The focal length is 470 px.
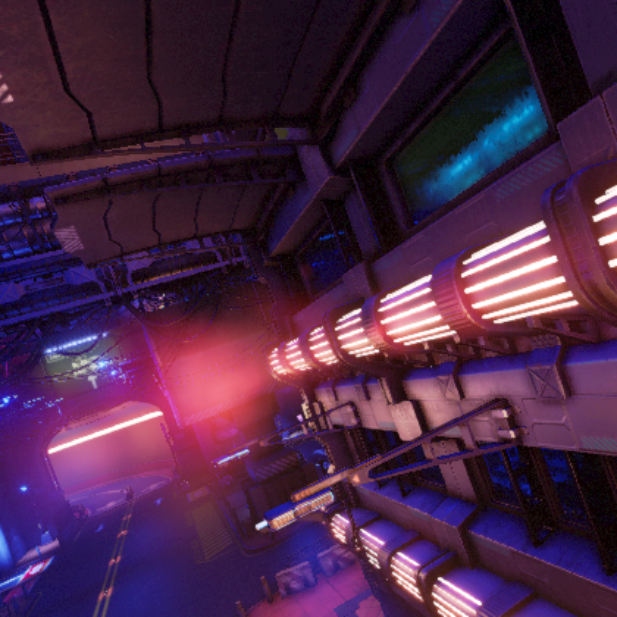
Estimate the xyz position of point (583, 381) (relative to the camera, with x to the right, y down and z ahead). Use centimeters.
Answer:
(277, 73, 448)

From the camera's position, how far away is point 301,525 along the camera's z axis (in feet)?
83.6

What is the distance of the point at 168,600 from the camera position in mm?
22757

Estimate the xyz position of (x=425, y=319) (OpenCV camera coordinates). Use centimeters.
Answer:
(135, 14, 529)

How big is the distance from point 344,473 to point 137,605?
24710 millimetres

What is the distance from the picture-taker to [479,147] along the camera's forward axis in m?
5.90

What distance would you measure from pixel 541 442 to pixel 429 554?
434 cm

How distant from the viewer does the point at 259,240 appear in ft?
40.2

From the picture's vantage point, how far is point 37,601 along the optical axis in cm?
3024

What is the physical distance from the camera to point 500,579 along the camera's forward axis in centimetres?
682

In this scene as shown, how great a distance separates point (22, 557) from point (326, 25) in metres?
54.1

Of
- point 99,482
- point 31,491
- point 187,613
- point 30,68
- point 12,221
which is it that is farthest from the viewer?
point 99,482

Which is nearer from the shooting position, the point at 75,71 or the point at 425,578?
the point at 75,71

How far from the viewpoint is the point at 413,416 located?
7.67 m

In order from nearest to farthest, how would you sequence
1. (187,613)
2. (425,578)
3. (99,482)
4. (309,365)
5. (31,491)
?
(425,578)
(309,365)
(187,613)
(31,491)
(99,482)

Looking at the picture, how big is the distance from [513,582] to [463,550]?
1043 mm

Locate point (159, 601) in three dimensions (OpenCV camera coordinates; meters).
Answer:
(-7.43, 14.76, 22.99)

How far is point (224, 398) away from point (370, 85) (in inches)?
888

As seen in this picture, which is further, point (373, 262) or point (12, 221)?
point (12, 221)

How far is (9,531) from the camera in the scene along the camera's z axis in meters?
44.0

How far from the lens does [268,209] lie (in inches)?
423

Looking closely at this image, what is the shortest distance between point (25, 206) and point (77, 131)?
14857 mm

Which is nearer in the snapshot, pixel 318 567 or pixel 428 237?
pixel 428 237
